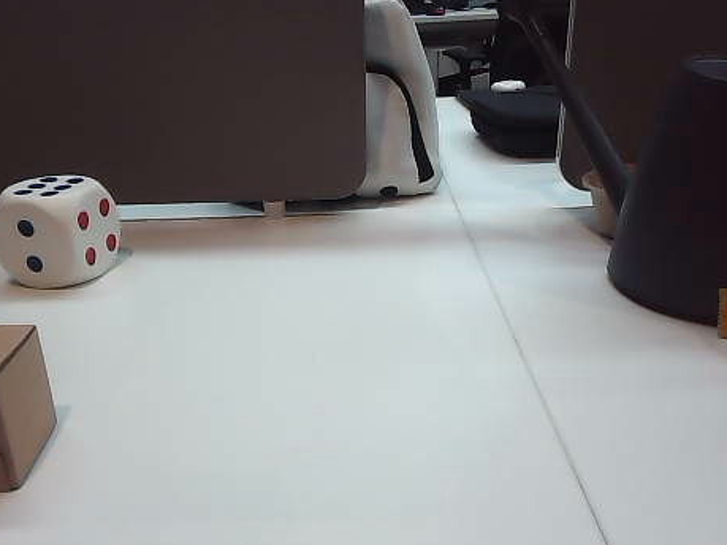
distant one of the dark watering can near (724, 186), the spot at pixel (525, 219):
The spot at pixel (525, 219)
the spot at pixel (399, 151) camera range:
79.9 cm
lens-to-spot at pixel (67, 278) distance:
60.5 cm
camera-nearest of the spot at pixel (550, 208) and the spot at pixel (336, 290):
The spot at pixel (336, 290)
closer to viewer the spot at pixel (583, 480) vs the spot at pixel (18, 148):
The spot at pixel (583, 480)
